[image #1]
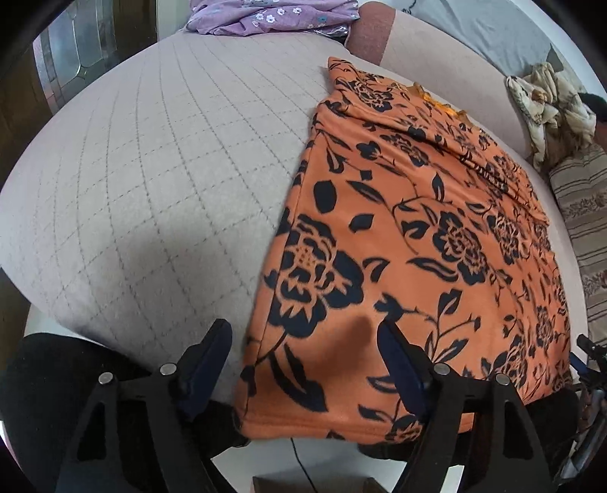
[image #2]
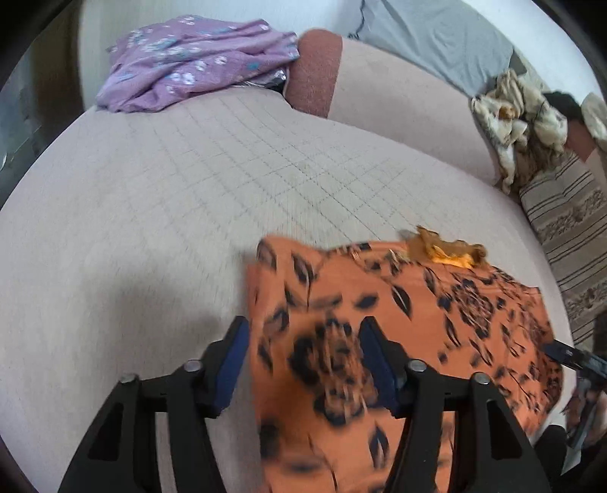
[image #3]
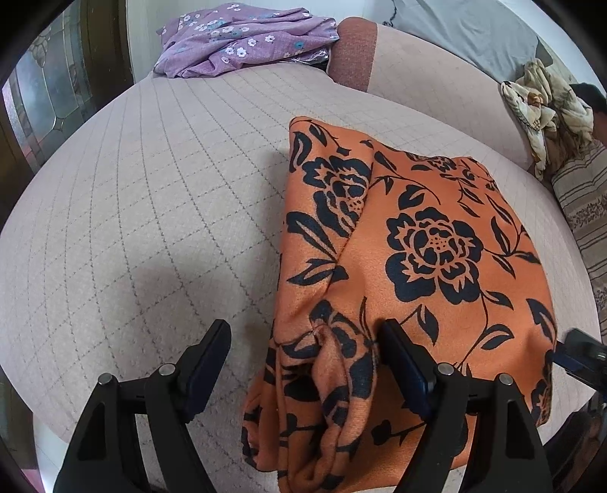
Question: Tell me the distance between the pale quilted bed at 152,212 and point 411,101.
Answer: 0.596m

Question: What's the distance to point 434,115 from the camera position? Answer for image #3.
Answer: 0.445m

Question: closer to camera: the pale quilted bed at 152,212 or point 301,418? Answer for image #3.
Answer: point 301,418

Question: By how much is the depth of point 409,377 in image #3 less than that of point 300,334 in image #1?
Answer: 0.052m

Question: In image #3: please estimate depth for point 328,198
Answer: 0.122m

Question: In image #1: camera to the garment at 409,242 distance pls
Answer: 0.169m

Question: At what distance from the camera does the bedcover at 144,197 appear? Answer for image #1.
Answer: 0.151m

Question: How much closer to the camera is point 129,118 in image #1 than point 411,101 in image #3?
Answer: 0.250m

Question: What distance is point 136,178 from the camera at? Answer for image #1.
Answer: 0.158m

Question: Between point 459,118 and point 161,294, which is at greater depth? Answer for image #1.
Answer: point 459,118

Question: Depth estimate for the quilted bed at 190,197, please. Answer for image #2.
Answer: 0.212m

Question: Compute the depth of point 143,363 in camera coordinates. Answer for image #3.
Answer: 0.112m

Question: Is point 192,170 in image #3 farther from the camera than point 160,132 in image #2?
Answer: no

